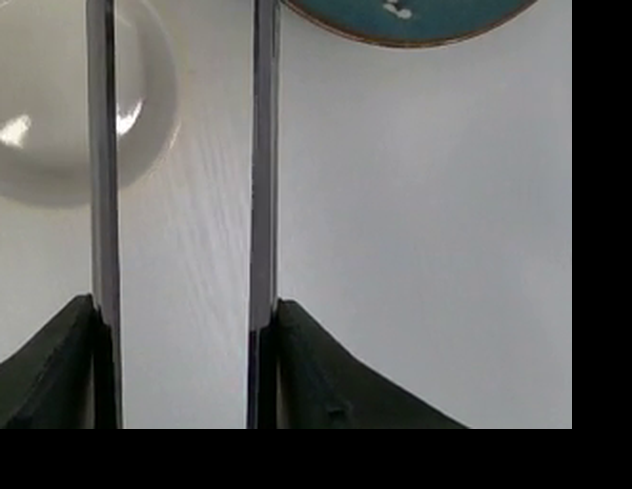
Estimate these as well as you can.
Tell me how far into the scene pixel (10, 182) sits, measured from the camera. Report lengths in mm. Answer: The depth is 326 millimetres.
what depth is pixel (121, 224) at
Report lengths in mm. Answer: About 379 millimetres.
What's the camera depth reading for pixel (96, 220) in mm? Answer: I'd estimate 357 millimetres.
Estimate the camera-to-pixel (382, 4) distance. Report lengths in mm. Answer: I'd estimate 374 millimetres.
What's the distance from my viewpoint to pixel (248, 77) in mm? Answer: The camera is 383 millimetres from pixel (248, 77).
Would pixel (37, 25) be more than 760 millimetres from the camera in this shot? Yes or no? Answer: no
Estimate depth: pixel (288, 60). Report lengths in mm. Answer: Around 387 millimetres.
